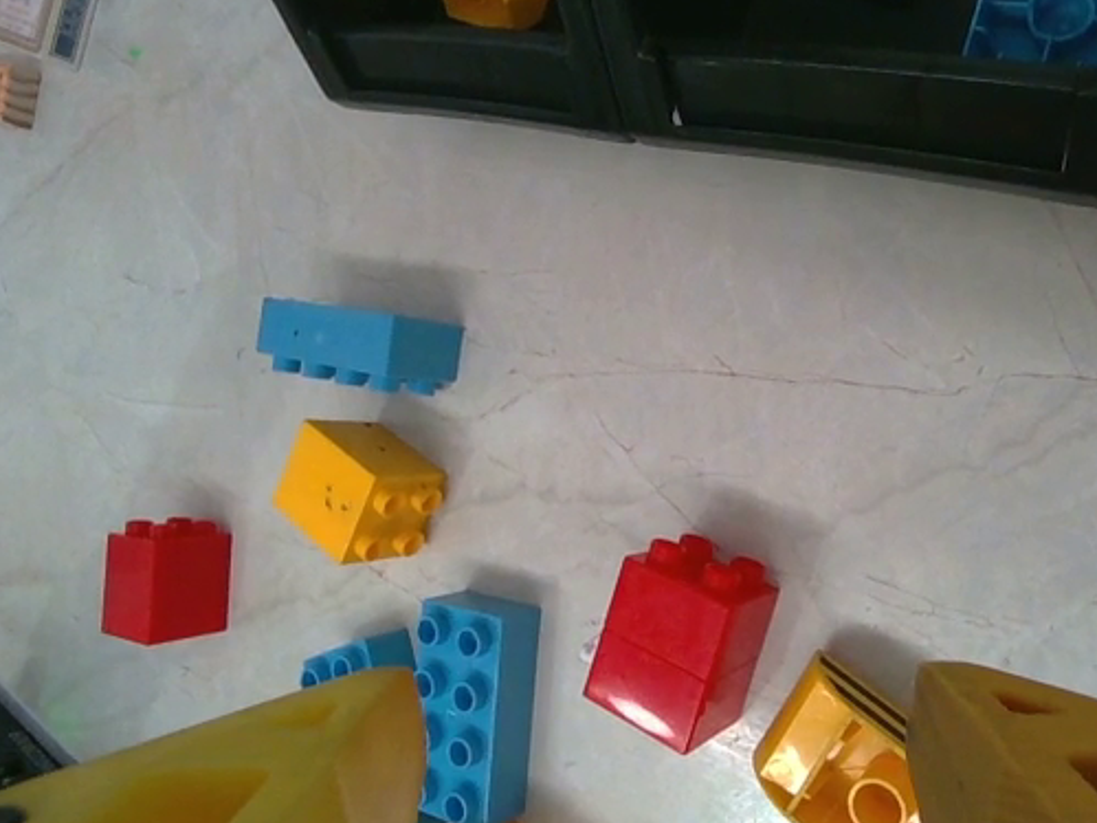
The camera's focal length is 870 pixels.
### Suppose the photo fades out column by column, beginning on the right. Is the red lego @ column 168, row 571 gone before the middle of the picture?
no

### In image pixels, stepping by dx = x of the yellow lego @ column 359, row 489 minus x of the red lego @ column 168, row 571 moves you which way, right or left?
right

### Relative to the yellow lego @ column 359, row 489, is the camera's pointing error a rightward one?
yes

